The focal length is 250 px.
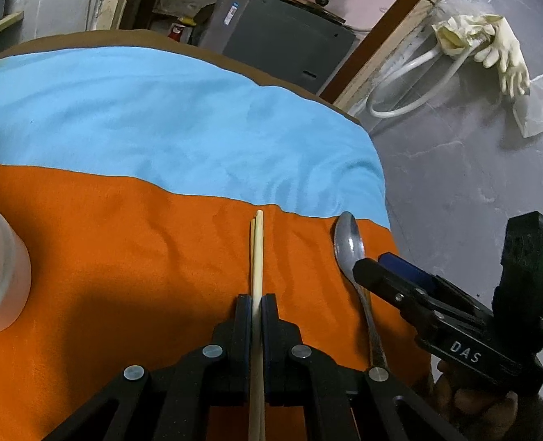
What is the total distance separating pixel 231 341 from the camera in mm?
83

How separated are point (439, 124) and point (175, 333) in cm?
75.4

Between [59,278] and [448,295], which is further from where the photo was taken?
[448,295]

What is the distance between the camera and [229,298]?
12.1 cm

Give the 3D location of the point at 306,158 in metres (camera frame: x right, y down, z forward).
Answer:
(0.032, -0.055, 0.217)

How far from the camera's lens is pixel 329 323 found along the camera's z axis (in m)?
0.145

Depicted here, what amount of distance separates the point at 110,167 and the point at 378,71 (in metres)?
0.744

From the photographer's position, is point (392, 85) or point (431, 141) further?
point (392, 85)

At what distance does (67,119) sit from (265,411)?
20.3 centimetres

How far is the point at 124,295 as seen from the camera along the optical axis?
94 millimetres

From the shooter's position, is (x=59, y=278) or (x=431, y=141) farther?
(x=431, y=141)

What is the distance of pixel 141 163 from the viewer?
5.25 inches

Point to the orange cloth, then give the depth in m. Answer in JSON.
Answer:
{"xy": [129, 248], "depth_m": 0.107}

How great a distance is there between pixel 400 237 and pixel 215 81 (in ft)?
2.092

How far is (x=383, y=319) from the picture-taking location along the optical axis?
0.175 meters

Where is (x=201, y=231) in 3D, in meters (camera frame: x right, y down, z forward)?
(-0.038, 0.006, 0.134)

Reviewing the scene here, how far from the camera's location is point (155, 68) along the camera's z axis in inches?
6.49

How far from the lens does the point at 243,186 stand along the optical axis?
0.551ft
